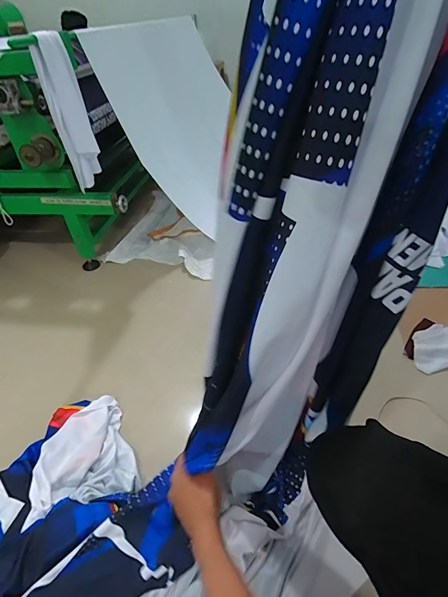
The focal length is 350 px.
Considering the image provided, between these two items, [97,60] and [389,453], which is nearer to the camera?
[389,453]

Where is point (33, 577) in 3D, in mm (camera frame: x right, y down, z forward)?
(-358, 525, 655)

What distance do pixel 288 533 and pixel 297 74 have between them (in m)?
0.781

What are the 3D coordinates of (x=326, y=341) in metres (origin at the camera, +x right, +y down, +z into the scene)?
(0.169, 0.071, 0.573)

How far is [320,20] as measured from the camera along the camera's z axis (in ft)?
0.793

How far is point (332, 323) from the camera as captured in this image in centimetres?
54.7

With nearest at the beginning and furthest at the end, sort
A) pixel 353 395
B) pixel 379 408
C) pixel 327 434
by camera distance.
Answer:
pixel 327 434 → pixel 353 395 → pixel 379 408

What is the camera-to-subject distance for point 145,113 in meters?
1.172

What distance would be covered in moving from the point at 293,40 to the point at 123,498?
85.1 centimetres

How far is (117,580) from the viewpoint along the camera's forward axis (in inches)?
23.98

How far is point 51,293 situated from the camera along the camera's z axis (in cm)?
141.5

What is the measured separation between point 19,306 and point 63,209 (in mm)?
427

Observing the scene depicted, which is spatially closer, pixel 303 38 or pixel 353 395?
pixel 303 38

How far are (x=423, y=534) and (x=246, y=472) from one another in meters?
0.354

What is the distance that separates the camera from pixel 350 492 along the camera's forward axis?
43.1 centimetres

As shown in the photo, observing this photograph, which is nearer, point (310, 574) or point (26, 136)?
point (310, 574)

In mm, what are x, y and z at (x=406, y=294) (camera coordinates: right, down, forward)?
(225, -4, 429)

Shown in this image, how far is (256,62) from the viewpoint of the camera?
27.2 centimetres

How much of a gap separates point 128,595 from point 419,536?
1.637 feet

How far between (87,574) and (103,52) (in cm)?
130.7

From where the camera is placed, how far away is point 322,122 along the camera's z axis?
10.46 inches

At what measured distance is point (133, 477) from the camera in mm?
822

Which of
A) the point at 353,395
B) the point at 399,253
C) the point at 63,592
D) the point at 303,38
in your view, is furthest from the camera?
the point at 63,592
